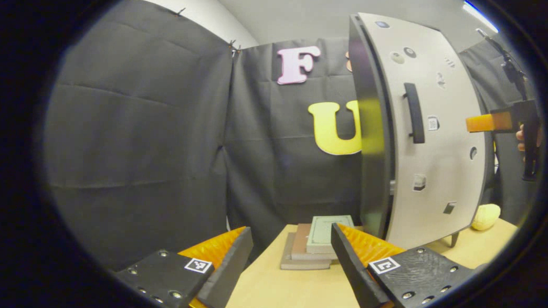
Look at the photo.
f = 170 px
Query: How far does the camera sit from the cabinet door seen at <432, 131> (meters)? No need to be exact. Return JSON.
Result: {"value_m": 0.27}
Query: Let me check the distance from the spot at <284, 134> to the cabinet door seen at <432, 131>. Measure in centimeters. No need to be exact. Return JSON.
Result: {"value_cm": 73}
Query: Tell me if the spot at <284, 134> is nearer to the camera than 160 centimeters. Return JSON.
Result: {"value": true}
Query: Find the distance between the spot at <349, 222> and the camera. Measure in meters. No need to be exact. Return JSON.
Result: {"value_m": 0.59}
